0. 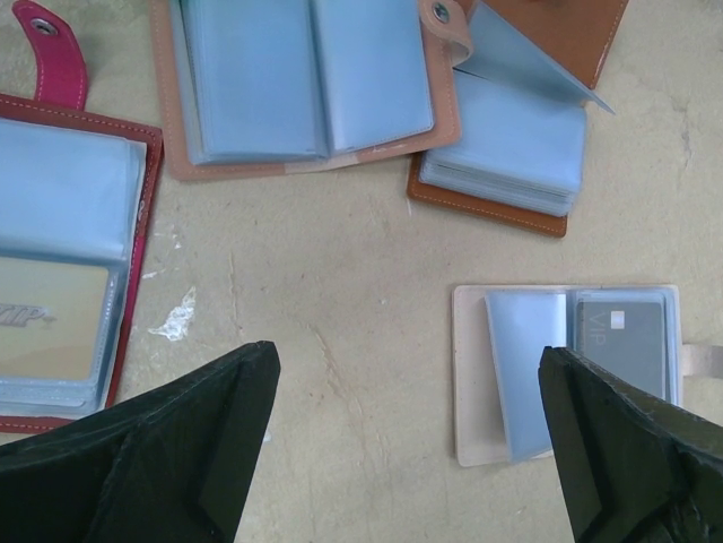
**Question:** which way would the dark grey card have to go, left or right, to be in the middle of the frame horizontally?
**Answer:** Left

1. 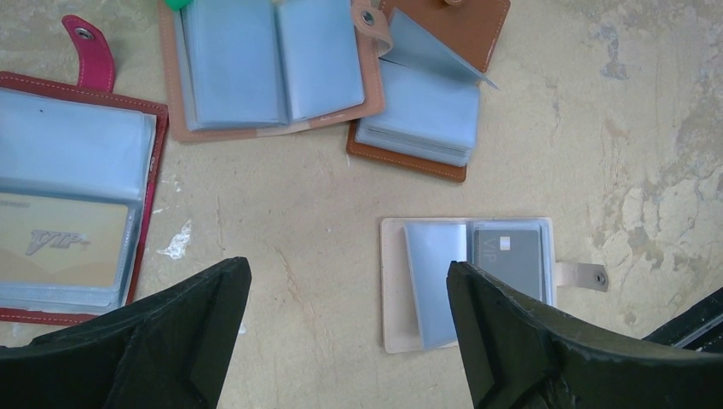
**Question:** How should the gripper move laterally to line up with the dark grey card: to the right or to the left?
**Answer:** Right

